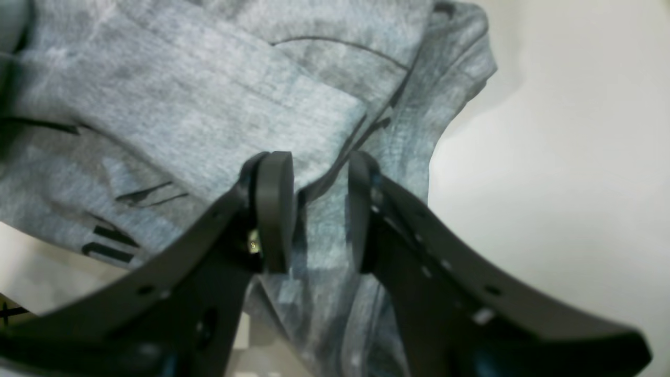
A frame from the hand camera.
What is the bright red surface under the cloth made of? The surface under the cloth isn't bright red; it's a pale, whitish colour.
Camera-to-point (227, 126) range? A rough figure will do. The camera is 0.15 m from point (227, 126).
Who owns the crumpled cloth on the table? Can't tell from the photo.
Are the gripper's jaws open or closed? Open.
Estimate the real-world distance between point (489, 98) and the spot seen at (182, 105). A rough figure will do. Looks like 0.17 m.
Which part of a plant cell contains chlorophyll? The chloroplasts.
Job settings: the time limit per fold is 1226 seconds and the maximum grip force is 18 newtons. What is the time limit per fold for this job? The time limit per fold is 1226 seconds.
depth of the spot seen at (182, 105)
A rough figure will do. That's 0.16 m.
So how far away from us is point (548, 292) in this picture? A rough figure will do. 0.16 m.
